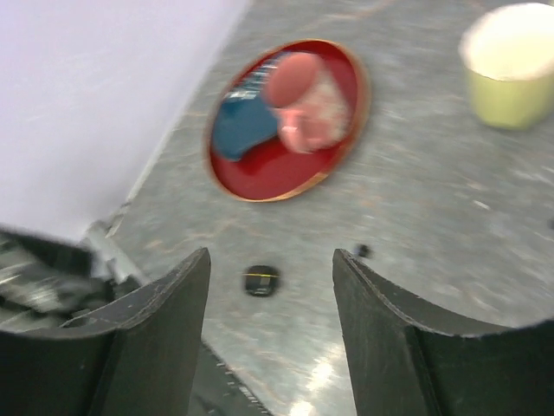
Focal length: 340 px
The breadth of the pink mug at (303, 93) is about 9 centimetres.
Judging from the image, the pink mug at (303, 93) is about 13 centimetres long.
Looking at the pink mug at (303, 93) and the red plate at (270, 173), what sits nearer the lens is the pink mug.
